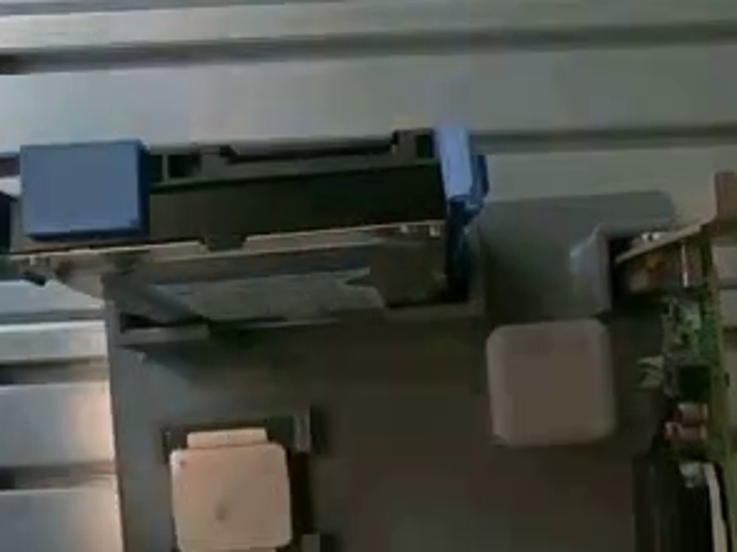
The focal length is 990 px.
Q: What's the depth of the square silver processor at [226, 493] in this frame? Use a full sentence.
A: The estimated depth of the square silver processor at [226, 493] from the camera is 35.2 cm.
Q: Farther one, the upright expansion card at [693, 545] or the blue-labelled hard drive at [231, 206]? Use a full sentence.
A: Depth comparison of the upright expansion card at [693, 545] and the blue-labelled hard drive at [231, 206]: the farther is the upright expansion card.
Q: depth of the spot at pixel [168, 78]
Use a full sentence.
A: Relative to the camera, the spot at pixel [168, 78] sits at a depth of 40.2 cm.
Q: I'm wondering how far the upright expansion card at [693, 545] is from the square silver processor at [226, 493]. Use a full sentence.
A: As the crow flies, the square silver processor at [226, 493] to the upright expansion card at [693, 545] is 16.5 cm.
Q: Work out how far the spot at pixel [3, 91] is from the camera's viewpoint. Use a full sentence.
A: From where the picture was taken, the spot at pixel [3, 91] is about 40.6 cm away.
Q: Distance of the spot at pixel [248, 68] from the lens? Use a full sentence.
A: The camera is separated from the spot at pixel [248, 68] by 40.1 cm.
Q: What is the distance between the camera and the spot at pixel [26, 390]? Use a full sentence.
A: The spot at pixel [26, 390] lies at roughly 38.7 cm from the camera.
